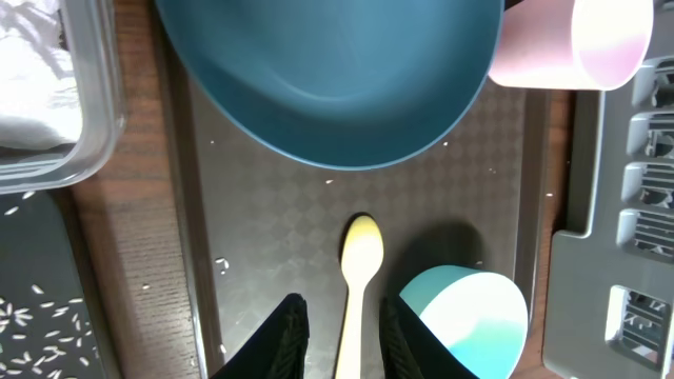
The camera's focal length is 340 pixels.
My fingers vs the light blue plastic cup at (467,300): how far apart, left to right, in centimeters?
Should be 11.5cm to the right.
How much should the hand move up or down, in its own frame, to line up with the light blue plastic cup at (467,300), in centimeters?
Go 15.2cm down.
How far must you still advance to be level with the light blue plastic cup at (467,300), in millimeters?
Around 161mm to go.
